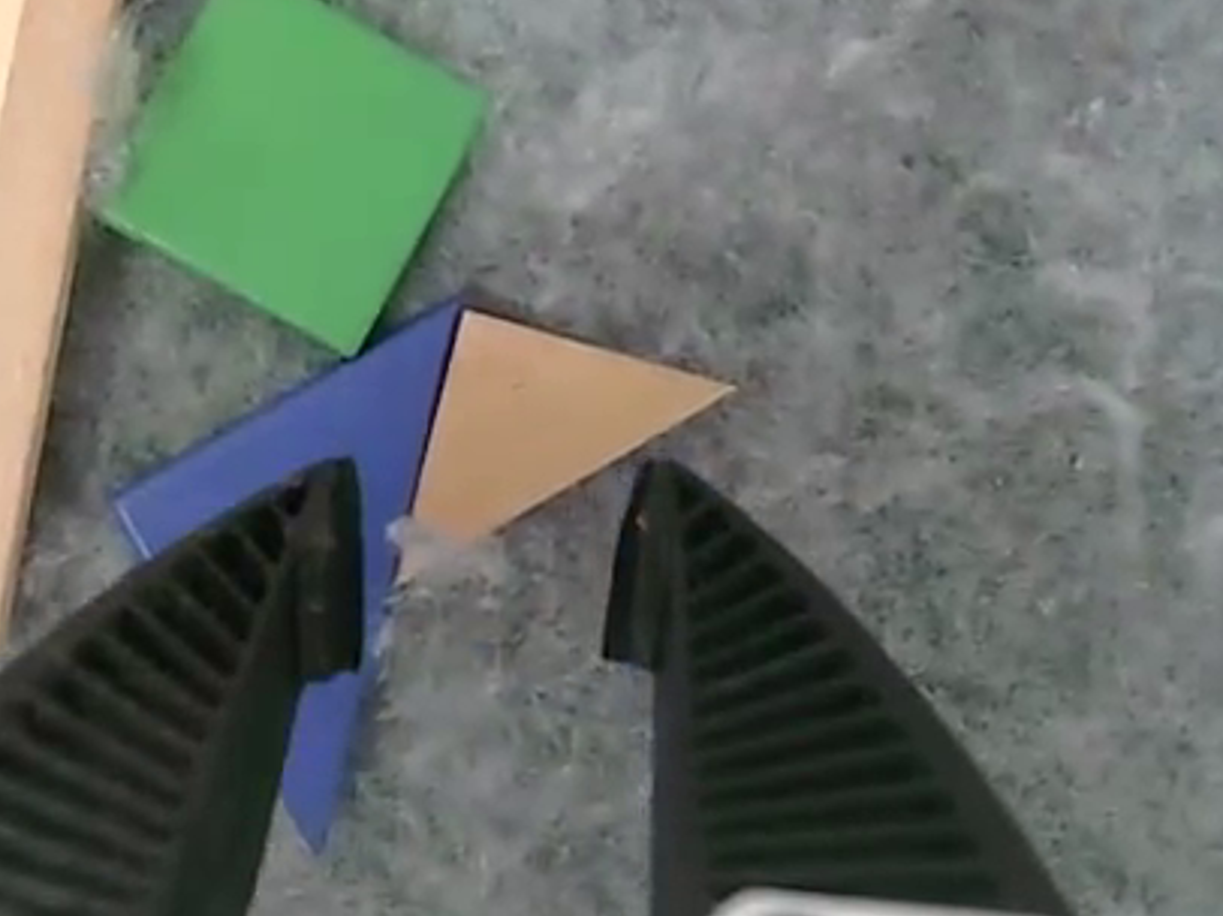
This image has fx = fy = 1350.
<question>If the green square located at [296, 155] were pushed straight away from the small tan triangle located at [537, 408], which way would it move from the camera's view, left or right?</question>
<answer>left</answer>
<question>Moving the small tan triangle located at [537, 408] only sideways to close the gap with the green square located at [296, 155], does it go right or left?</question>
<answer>left</answer>
